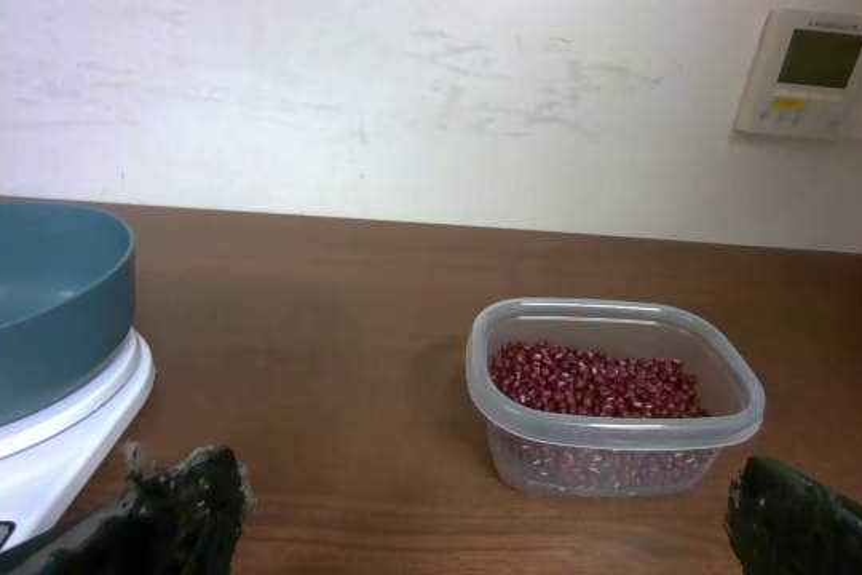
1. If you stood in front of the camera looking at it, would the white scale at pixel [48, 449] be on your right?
yes
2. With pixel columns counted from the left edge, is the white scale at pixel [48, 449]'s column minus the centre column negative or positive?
negative
